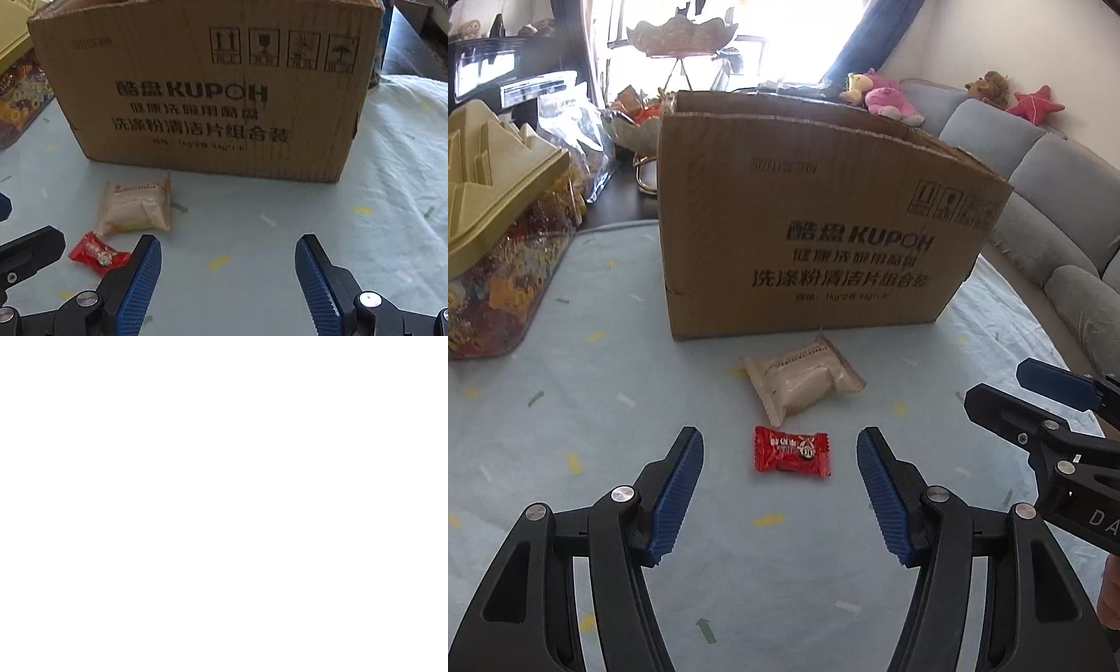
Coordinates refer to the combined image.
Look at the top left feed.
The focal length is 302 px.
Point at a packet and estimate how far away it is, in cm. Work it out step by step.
Pixel: (136, 207)
Edges: (131, 181), (135, 232)
Size in pixels = sqrt((135 - 131)**2 + (232 - 181)**2) = 51 px
True size ~ 3.7 cm
Distance = focal length * true size / size in pixels = 302 * 3.7 / 51 = 21.9 cm
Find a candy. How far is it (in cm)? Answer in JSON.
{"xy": [100, 255], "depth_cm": 18.9}
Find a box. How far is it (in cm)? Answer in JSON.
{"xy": [219, 77], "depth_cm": 17.5}
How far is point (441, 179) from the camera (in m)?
0.228
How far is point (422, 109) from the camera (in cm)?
29.1
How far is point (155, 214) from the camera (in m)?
0.201
